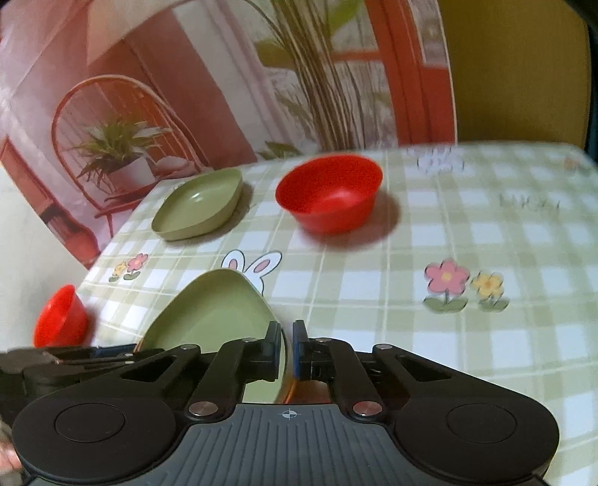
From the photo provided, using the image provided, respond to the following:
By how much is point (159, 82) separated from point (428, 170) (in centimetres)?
48.4

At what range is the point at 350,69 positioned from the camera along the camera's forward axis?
1.153 feet

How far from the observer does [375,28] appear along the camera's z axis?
0.287 meters

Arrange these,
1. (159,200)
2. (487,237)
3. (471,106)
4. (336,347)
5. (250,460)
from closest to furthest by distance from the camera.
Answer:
(250,460) < (336,347) < (487,237) < (471,106) < (159,200)

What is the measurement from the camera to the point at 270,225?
13.65 inches

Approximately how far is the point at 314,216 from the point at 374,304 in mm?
98

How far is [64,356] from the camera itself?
180 mm

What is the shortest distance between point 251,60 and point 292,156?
0.210 metres

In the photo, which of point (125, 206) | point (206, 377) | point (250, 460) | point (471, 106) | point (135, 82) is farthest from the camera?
point (125, 206)

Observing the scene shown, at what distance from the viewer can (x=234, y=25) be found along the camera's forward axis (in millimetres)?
316

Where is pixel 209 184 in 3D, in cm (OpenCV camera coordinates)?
(-13.0, -12.9, 44.9)

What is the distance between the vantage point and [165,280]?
33.9 cm

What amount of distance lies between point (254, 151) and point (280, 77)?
0.572 ft

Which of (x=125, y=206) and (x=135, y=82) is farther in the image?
(x=125, y=206)

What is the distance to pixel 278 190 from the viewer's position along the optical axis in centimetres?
30.2

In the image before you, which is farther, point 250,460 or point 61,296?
point 61,296

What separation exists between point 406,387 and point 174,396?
0.061 metres

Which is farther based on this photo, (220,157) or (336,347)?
(220,157)

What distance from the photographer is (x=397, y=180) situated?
1.087 ft

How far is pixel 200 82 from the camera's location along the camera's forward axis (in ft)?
1.346

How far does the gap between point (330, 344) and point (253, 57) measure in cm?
45.5

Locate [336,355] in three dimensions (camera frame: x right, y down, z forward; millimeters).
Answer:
(16, 31, 86)

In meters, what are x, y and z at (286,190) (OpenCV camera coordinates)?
(0.000, -0.081, 0.312)
